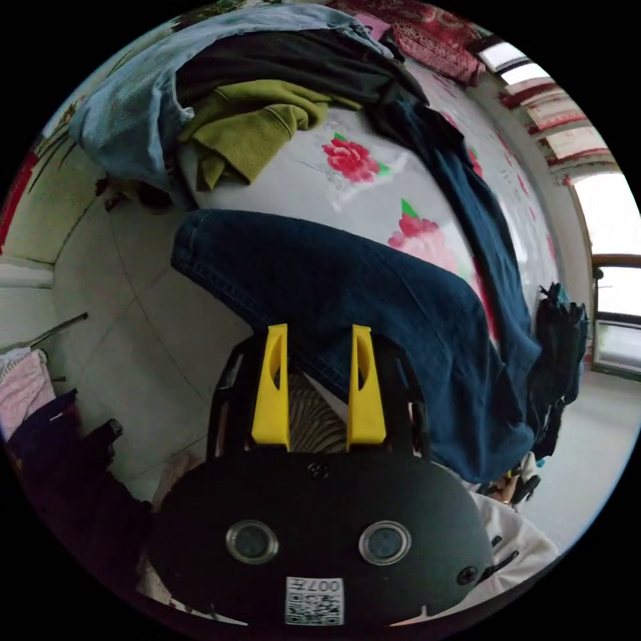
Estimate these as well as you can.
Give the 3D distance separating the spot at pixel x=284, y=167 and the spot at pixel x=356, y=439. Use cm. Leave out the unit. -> 22.9
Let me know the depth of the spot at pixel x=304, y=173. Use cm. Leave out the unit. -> 15.8
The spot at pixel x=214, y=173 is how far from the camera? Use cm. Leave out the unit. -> 12.3
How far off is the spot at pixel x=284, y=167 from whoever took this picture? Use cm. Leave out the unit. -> 15.1
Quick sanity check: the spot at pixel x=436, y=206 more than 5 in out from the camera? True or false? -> True.
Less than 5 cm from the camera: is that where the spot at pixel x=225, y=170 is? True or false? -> False.
